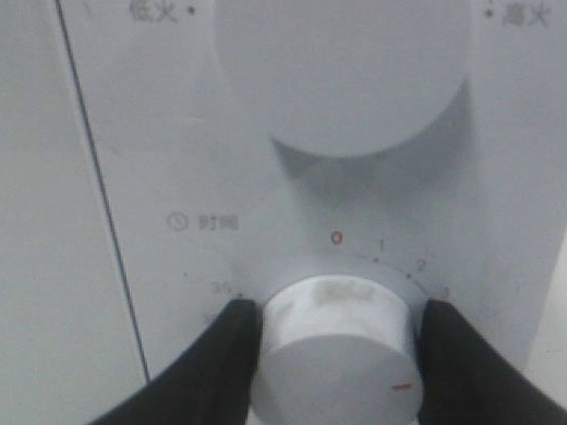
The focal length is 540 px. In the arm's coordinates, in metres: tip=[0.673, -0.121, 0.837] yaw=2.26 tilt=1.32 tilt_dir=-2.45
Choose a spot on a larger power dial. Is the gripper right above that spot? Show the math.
Larger power dial: pixel (339, 46)
Going straight down, the gripper lands at: (337, 340)
Error right in the picture ≈ -0.002 m
Error up in the picture ≈ -0.007 m, after correcting for the viewing angle (in raw pixels, the point is above the landing spot)
Picture right, in the arm's axes = (cos(yaw), sin(yaw)) = (cos(2.26), sin(2.26)) = (-0.636, 0.772)
Picture up, in the arm's axes = (-sin(yaw), cos(yaw)) = (-0.772, -0.636)
Move = error right × picture right + error up × picture up = -0.002 × (-0.636, 0.772) + (-0.007) × (-0.772, -0.636) = (0.007, 0.003) m
Target = tip + move = (0.673, -0.121) + (0.007, 0.003) = (0.680, -0.118) m
Length of the move = √(0.007² + 0.003²) = 0.008 m
Lined up (within 0.02 m)? 0.008 < 0.02, so yes
